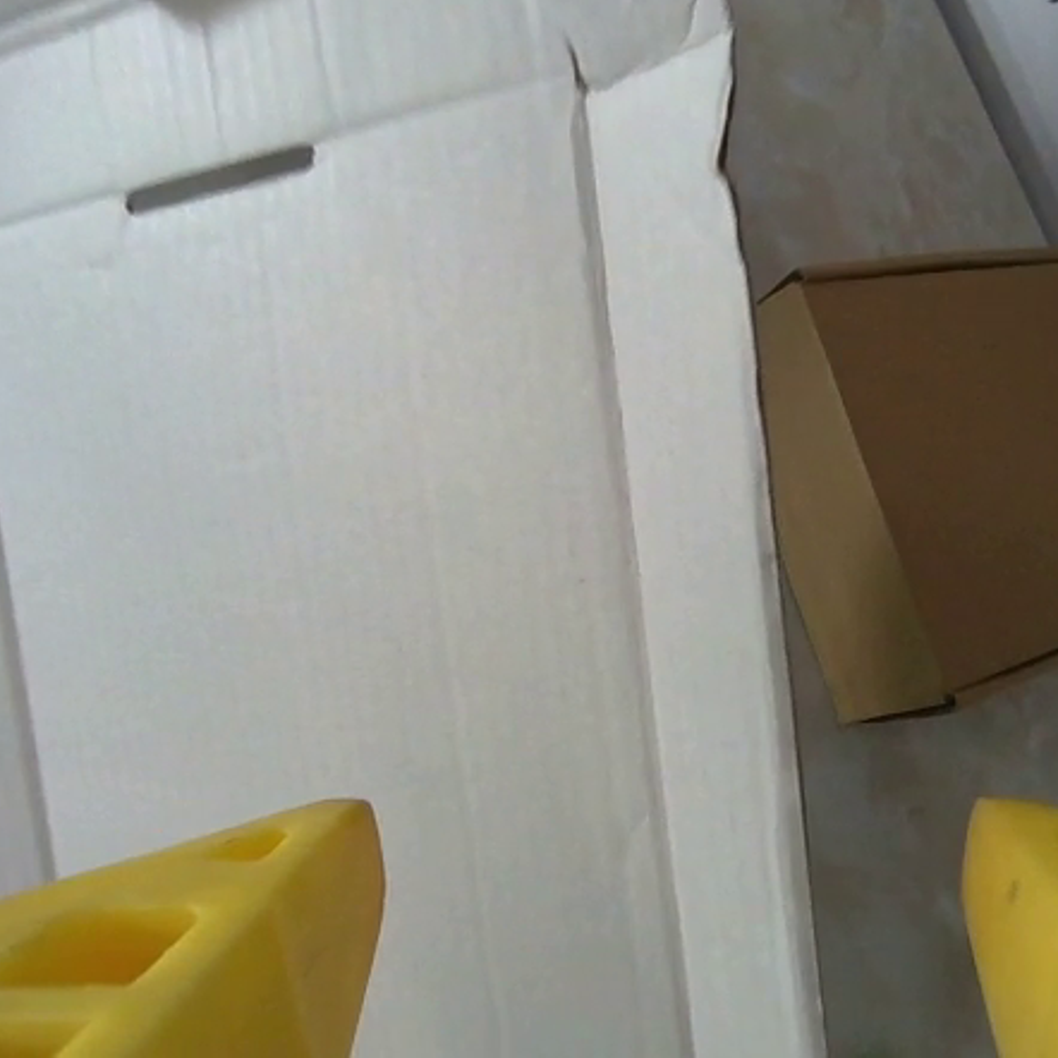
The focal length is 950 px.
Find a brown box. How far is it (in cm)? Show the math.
Position in the image: (987, 520)
Opposite edges: (882, 264), (1035, 669)
Apparent span = √((1035 - 882)² + (669 - 264)²) = 433 px
True span ≈ 14.9 cm
Distance = focal length · true span / apparent span = 950 · 14.9 / 433 = 32.7 cm
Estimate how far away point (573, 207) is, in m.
0.13
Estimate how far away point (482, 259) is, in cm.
13.7
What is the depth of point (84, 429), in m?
0.17
